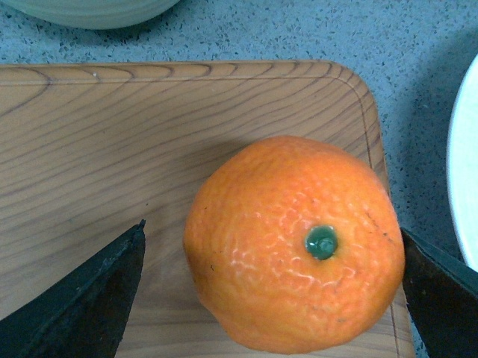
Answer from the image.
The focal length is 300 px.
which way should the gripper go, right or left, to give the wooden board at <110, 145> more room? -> Right.
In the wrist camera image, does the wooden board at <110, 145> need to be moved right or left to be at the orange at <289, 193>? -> Right.
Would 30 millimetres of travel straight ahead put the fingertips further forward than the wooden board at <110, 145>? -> Nope.
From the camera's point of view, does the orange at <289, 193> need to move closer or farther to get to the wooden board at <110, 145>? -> Farther.
